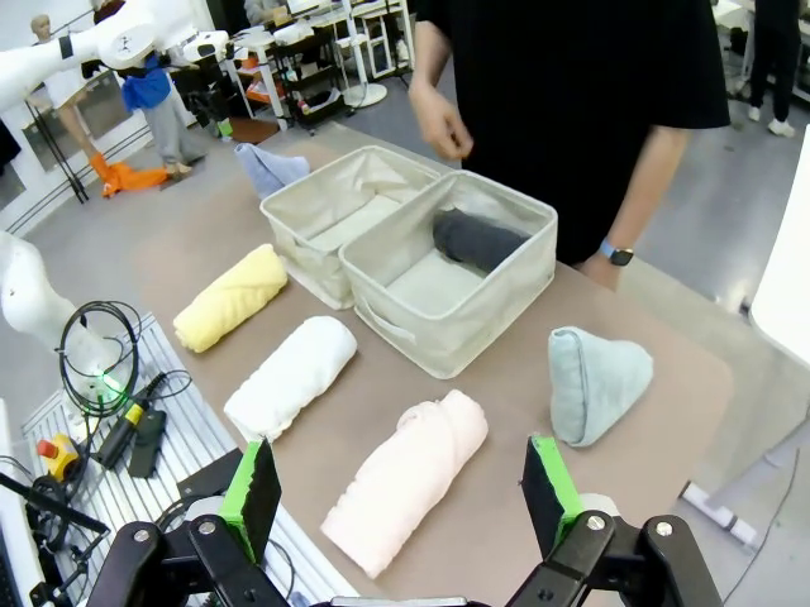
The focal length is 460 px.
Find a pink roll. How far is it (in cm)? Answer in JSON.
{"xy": [408, 477], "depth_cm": 49.9}
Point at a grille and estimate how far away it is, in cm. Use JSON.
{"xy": [185, 438], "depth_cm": 82.6}
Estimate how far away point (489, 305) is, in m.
0.616
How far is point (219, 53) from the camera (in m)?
0.666
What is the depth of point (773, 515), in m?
1.130
